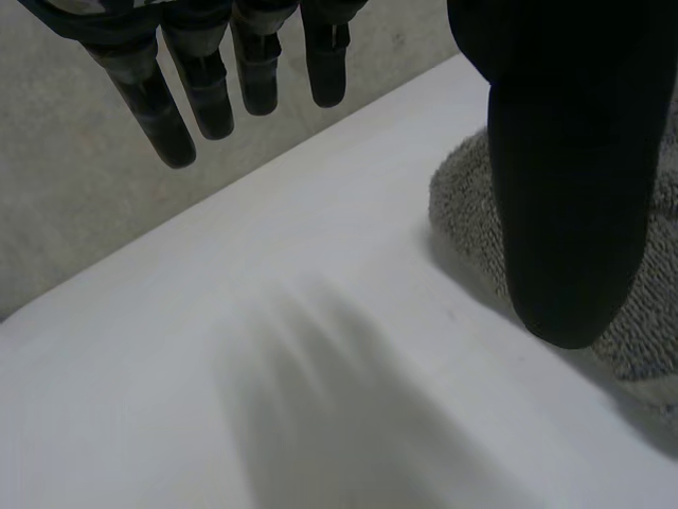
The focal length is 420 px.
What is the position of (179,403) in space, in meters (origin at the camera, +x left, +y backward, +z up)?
(0.108, -0.278, -0.098)

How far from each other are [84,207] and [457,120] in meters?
0.532

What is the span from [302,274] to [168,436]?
159 millimetres

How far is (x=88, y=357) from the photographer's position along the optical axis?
385 millimetres

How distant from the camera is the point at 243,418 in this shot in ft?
0.812

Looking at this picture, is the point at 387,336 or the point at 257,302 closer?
the point at 387,336

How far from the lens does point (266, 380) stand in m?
0.268

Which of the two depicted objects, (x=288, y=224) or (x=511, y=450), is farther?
(x=288, y=224)

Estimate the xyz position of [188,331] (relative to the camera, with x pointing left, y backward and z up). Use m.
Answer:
(0.128, -0.351, -0.062)

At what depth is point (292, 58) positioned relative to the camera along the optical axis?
2.166ft

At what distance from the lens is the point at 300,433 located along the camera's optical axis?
0.742 feet

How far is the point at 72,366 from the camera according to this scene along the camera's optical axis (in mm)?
384

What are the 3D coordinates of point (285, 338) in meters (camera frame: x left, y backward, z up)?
(0.039, -0.297, -0.058)

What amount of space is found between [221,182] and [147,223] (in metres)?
0.130

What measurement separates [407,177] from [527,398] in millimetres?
277

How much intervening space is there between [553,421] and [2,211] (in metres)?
0.681

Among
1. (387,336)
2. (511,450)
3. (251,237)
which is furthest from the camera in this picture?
(251,237)

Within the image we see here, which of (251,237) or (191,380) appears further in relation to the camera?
(251,237)

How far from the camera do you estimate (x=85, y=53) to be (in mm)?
542

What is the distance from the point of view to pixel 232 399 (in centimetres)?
26.4

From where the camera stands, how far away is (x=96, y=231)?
0.618 metres

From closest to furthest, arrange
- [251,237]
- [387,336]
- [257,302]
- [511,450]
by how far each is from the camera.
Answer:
[511,450] → [387,336] → [257,302] → [251,237]

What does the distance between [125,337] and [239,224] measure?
18.8 centimetres
